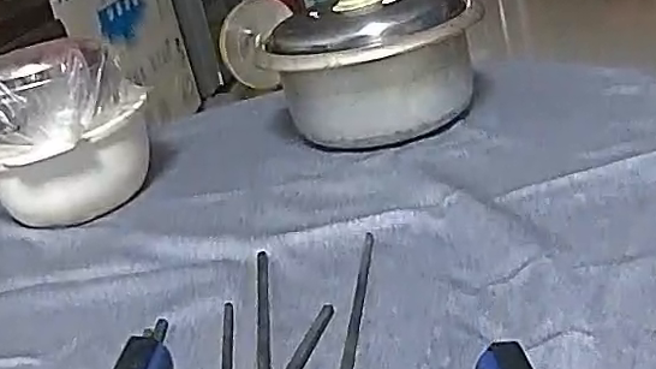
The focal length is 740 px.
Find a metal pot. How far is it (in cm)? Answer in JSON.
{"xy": [374, 69], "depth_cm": 61.5}
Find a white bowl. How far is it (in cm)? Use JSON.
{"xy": [94, 177], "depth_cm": 63.8}
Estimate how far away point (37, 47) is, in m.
0.666
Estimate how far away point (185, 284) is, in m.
0.506
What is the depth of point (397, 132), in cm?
64.8
